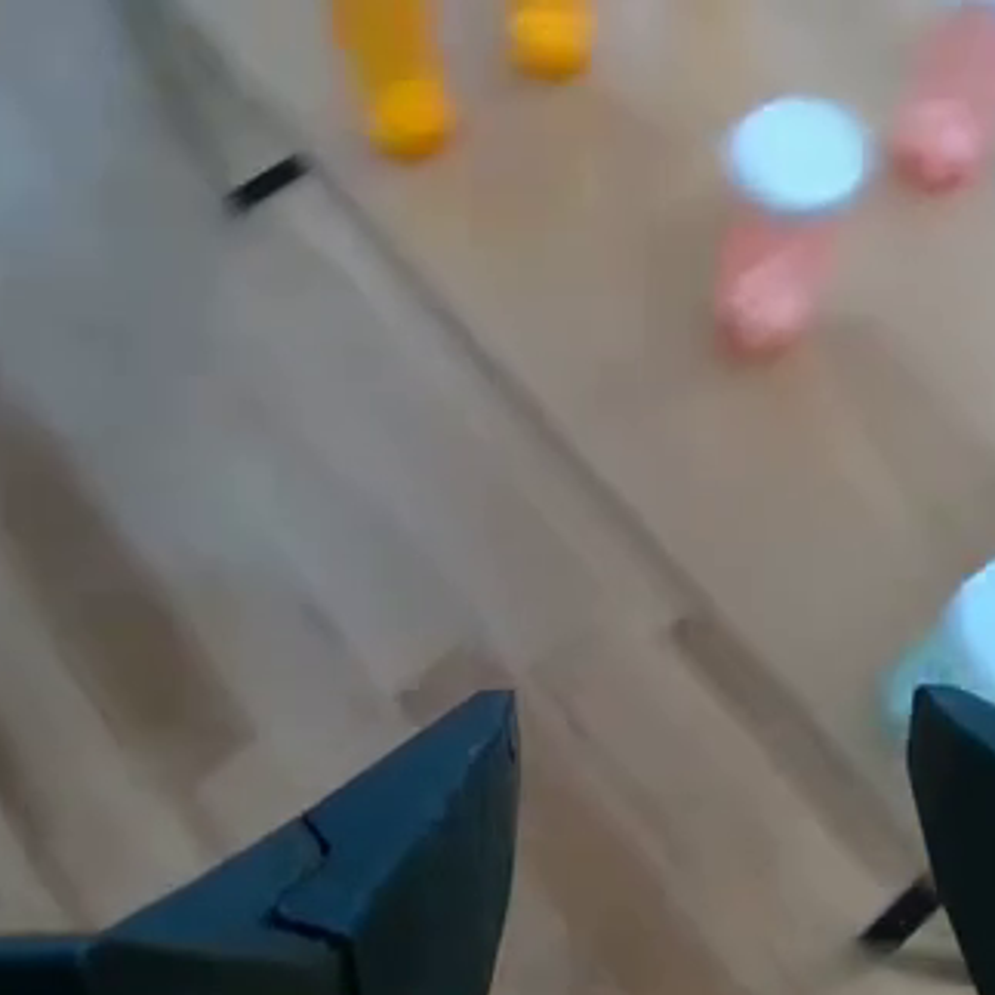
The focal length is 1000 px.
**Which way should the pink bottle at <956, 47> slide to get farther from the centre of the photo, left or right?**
Right

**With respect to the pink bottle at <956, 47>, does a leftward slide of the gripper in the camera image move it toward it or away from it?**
Away from it

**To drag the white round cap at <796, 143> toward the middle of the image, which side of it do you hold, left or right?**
Left

